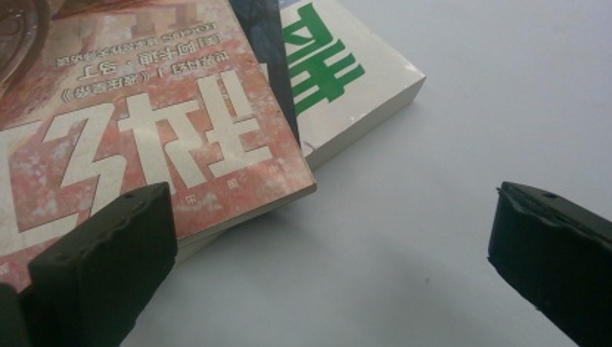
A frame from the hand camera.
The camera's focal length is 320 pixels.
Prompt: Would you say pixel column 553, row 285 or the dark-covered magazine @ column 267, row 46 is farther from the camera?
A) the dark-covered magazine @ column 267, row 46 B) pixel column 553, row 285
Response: A

